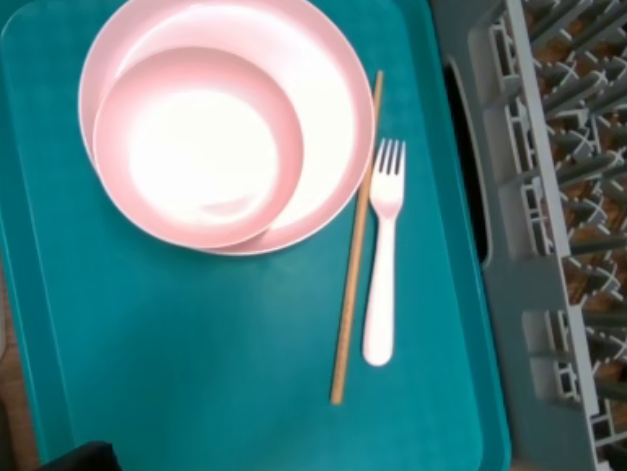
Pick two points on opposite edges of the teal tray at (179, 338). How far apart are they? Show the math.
Real size ≈ 30.0 cm
Edges: (12, 303), (466, 218)
Size in pixels = sqrt((466 - 12)^2 + (303 - 218)^2) = 462 px
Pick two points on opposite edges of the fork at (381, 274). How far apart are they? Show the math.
Real size ≈ 16.2 cm
Edges: (375, 365), (390, 141)
Size in pixels = sqrt((390 - 375)^2 + (365 - 141)^2) = 225 px
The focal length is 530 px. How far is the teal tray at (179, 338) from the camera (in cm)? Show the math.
Distance = focal length * real size / size in pixels = 530 * 30.0 / 462 = 34.4 cm
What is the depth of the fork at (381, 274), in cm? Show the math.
Distance = focal length * real size / size in pixels = 530 * 16.2 / 225 = 38.2 cm
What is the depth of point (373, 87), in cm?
38.8
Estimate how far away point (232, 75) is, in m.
0.355
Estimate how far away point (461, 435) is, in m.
0.395
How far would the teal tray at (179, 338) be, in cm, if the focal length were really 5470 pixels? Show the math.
Distance = focal length * real size / size in pixels = 5470 * 30.0 / 462 = 355.2 cm
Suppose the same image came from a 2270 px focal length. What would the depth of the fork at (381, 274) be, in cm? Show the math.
Distance = focal length * real size / size in pixels = 2270 * 16.2 / 225 = 163.4 cm
